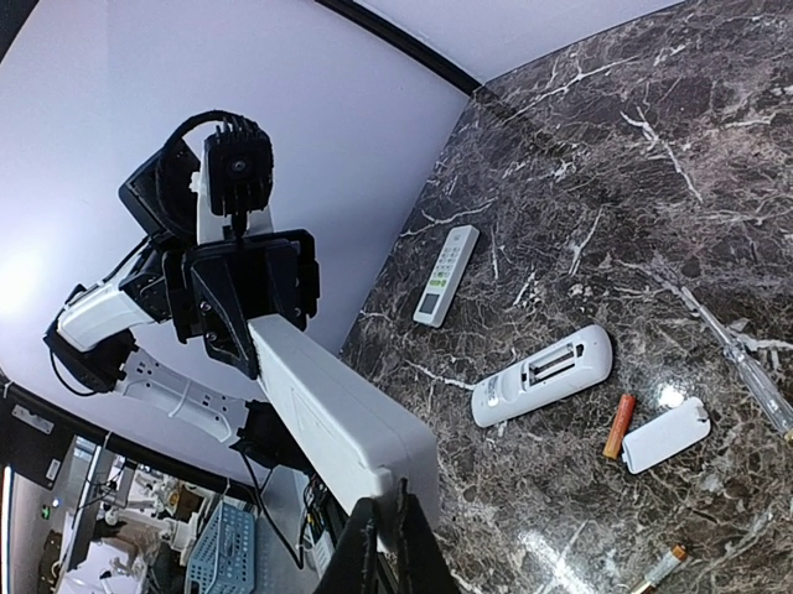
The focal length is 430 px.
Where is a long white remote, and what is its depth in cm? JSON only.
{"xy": [461, 240], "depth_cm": 53.3}
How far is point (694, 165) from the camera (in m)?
0.265
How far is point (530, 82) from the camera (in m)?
0.580
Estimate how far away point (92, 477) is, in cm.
78.0
